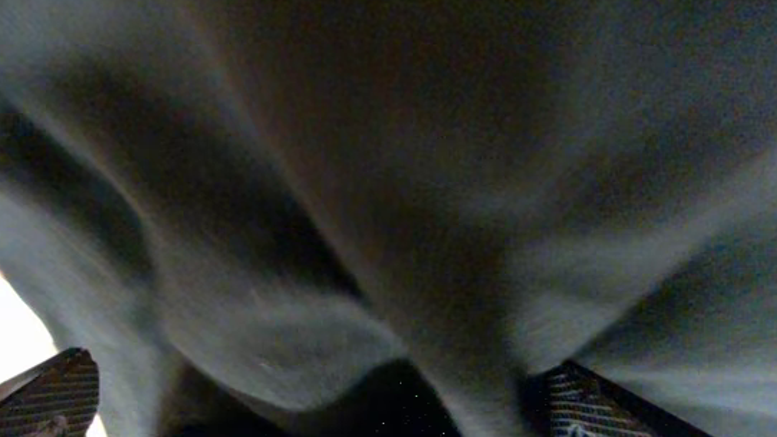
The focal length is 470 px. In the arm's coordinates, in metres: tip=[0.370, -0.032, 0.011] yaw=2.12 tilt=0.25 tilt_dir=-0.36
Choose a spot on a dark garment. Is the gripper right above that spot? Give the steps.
Dark garment: at (341, 182)
Spot straight below the gripper: (328, 338)
Gap right in the image ≈ 0.002 m
Gap up in the image ≈ 0.041 m
Image right, in the arm's axes = (cos(yaw), sin(yaw)) = (cos(2.12), sin(2.12)) = (-0.522, 0.853)
Image up, in the arm's axes = (-sin(yaw), cos(yaw)) = (-0.853, -0.522)
Move = gap right × image right + gap up × image up = 0.002 × (-0.522, 0.853) + 0.041 × (-0.853, -0.522) = (-0.036, -0.020) m
Target = tip + move = (0.370, -0.032) + (-0.036, -0.020) = (0.334, -0.052) m
Length of the move = √((-0.036)² + (-0.020)²) = 0.041 m
Lined up (within 0.02 m)? 0.041 ≥ 0.02, so no
